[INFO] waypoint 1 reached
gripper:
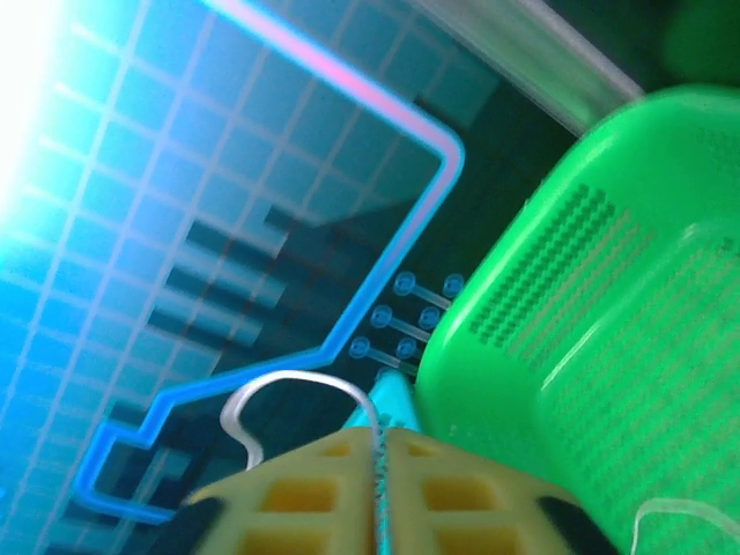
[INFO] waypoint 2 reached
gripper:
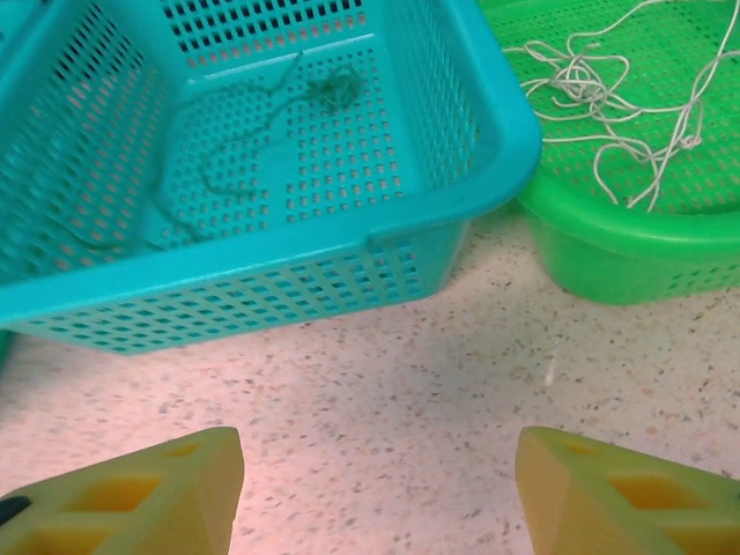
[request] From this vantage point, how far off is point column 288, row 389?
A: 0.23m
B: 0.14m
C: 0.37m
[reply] A
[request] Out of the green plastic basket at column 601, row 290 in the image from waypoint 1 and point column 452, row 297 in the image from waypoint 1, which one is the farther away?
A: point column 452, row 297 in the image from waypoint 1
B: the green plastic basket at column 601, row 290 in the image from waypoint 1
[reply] A
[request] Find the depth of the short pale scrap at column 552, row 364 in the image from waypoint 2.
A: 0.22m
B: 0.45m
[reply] A
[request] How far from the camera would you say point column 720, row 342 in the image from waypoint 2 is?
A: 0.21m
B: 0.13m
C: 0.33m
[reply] A
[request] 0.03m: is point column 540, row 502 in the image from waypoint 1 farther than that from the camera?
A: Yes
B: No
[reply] A
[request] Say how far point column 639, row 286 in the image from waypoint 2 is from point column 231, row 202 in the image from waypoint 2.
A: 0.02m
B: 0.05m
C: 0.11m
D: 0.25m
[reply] D
